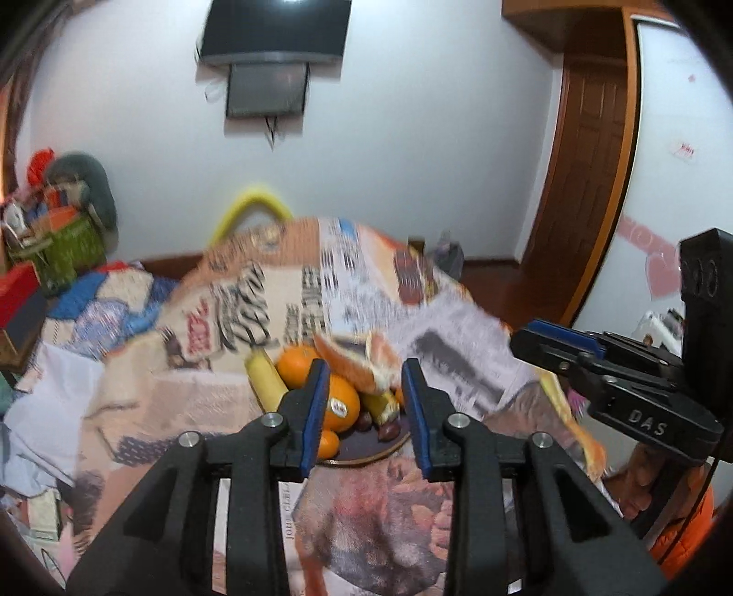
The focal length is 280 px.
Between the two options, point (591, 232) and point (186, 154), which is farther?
point (591, 232)

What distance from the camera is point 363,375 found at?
11.18 inches

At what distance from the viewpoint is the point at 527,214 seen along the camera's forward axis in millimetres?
2075

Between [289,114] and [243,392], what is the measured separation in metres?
1.319

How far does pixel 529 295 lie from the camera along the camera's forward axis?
1.974 meters

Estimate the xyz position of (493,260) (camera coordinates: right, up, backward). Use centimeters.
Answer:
(108.4, 31.0, -224.9)

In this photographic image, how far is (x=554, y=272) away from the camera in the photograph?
6.154ft

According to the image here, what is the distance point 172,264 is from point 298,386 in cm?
80.4

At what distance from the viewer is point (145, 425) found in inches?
9.76

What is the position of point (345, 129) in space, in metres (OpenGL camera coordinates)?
(-0.120, 0.896, -1.327)

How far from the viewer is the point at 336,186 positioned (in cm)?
150.2

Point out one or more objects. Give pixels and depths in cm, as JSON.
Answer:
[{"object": "wooden door", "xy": [582, 184], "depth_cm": 149.5}, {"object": "dark round plate", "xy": [367, 452], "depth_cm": 27.3}, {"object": "banana", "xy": [266, 381], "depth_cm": 29.0}, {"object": "tablecloth-covered table", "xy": [412, 321], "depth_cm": 50.6}]

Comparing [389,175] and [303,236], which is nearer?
[303,236]

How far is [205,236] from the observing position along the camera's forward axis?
1.373 metres

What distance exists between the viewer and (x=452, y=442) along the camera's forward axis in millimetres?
72

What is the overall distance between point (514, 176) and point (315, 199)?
152.6cm

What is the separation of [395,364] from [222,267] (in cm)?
50.8

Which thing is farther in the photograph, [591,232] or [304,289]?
[591,232]
